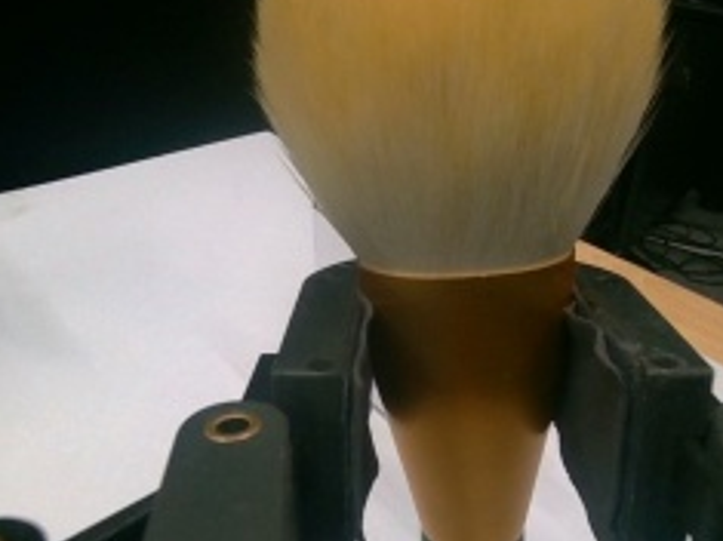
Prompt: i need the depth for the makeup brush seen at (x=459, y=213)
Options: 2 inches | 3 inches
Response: 3 inches

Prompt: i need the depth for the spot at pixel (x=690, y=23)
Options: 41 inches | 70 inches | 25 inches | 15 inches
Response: 41 inches

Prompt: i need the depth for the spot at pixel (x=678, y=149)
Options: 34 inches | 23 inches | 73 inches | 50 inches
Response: 73 inches

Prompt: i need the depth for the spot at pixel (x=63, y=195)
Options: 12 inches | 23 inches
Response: 23 inches

